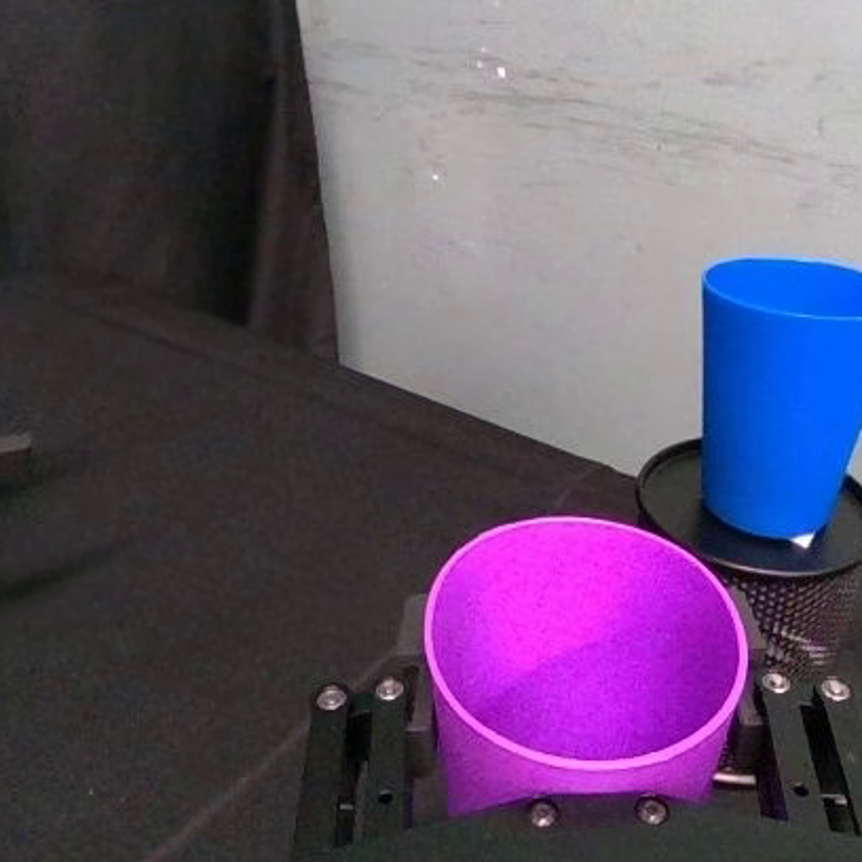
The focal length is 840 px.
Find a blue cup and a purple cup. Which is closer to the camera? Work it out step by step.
Blue cup: at (799, 332), depth ≈ 24.1 cm
Purple cup: at (584, 641), depth ≈ 16.6 cm
Comparison: 16.6 < 24.1
Closer to the camera: purple cup
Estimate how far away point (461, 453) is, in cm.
50.7
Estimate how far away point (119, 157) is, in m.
0.795
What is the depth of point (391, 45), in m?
0.863
